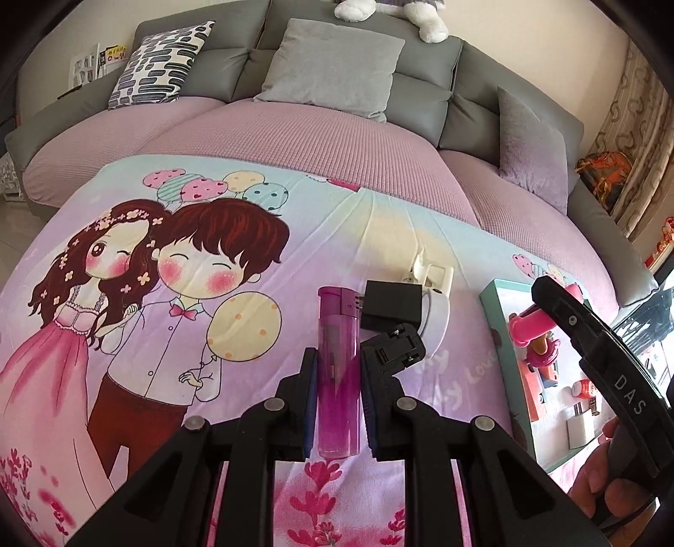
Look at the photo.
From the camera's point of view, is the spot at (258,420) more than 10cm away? no
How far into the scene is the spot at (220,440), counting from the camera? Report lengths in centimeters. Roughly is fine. 6cm
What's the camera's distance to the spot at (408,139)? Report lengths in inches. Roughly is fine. 25in
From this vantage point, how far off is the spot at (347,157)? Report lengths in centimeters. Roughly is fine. 44cm
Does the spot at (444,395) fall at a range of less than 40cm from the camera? yes
